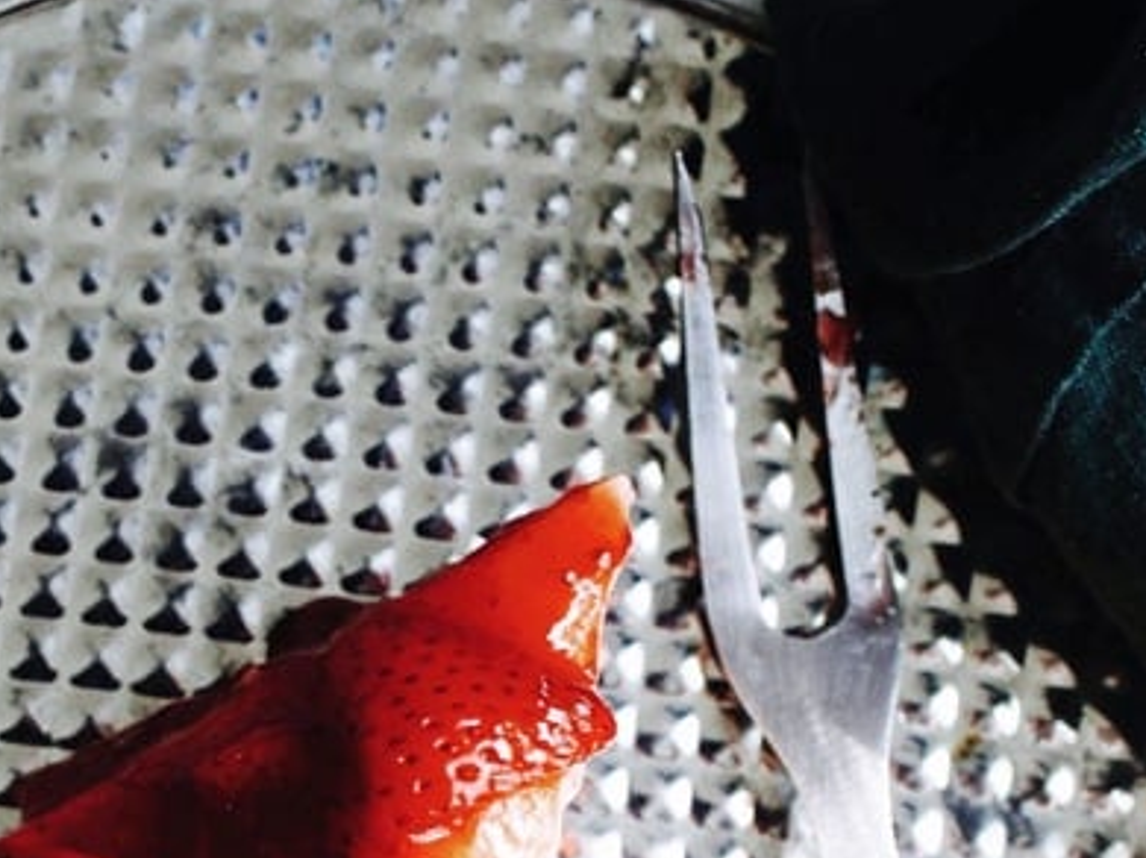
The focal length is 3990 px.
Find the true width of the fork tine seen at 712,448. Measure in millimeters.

I'd put it at 5 mm.

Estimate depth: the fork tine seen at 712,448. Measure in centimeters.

It's about 53.7 cm away.

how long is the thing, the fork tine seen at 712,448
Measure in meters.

I make the fork tine seen at 712,448 about 0.069 m.

